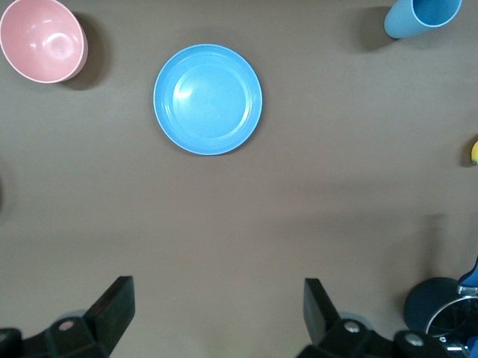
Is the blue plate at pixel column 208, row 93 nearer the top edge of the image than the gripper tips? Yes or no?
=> Yes.
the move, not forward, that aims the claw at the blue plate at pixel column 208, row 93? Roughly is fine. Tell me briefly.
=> It needs 5 cm left and 18 cm up.
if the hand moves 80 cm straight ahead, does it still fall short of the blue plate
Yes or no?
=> No
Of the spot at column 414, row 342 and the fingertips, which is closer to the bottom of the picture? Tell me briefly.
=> The spot at column 414, row 342 is nearer the bottom of the picture than the fingertips.
